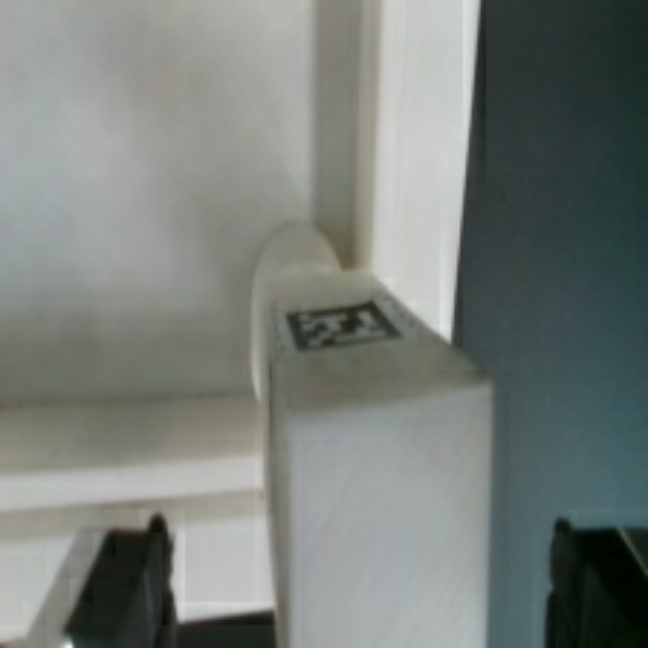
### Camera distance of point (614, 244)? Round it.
7 in.

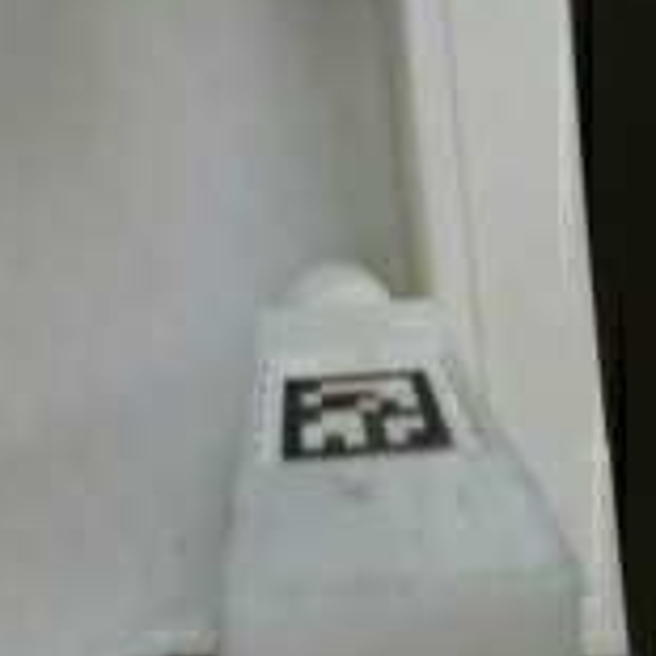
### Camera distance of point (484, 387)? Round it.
5 in.

